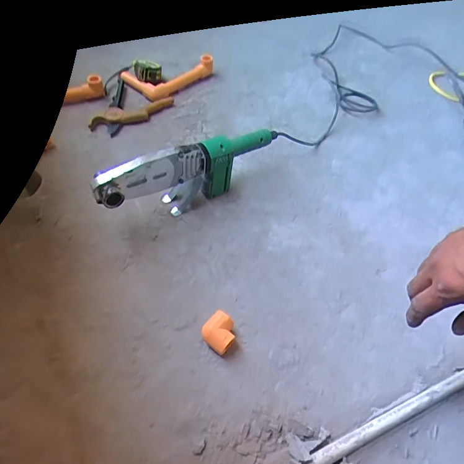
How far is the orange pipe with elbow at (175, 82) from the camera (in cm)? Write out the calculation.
Edge pixels: (120, 78), (213, 58)
Physical span across the line of sight ≈ 25.1 cm
Span in the image = √((213 − 120)² + (78 − 58)²) = 95 px
Focal length ≈ 370 px
Distance = focal length × physical span ÷ span in the image = 370 × 25.1 ÷ 95 = 97.8 cm
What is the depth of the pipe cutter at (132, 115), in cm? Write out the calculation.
Edge pixels: (90, 121), (171, 106)
Physical span across the line of sight ≈ 19.7 cm
Span in the image = √((171 − 90)² + (121 − 106)²) = 82 px
Distance = focal length × physical span ÷ span in the image = 370 × 19.7 ÷ 82 = 88.9 cm
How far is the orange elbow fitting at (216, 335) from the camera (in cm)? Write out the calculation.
Edge pixels: (232, 319), (208, 345)
Physical span across the line of sight ≈ 5.5 cm
Span in the image = √((232 − 208)² + (345 − 319)²) = 35 px
Distance = focal length × physical span ÷ span in the image = 370 × 5.5 ÷ 35 = 58.1 cm
